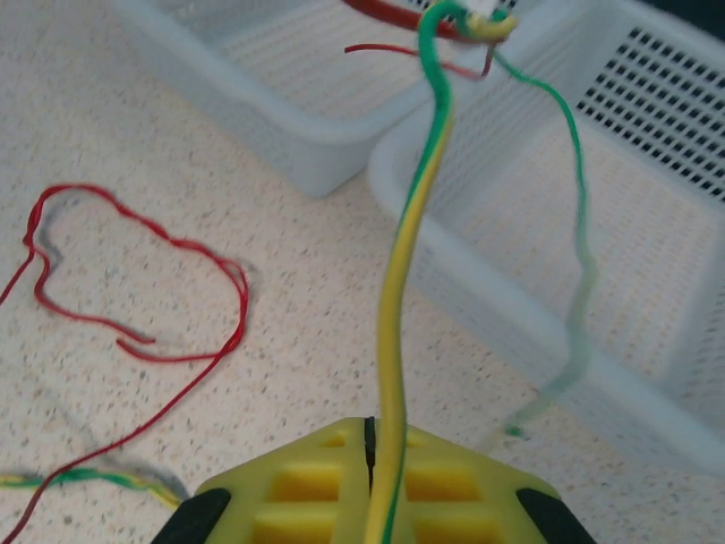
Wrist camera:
Comparing pixel (246, 107) and pixel (555, 124), the smaller distance from the camera belongs to pixel (246, 107).
From the camera's viewpoint, the farther of pixel (337, 33) and pixel (527, 442) is pixel (337, 33).
Depth-wise, of pixel (684, 198) and pixel (339, 405), the nearer is pixel (339, 405).
Pixel (103, 390) has a depth from the camera of 24.2 centimeters.
Pixel (339, 405) and pixel (527, 442) are 11.8 centimeters apart.
The Euclidean distance from pixel (246, 107) to pixel (555, 124) measures 31.8 centimeters.
From pixel (337, 33) to pixel (103, 390) it is 38.1 centimeters.
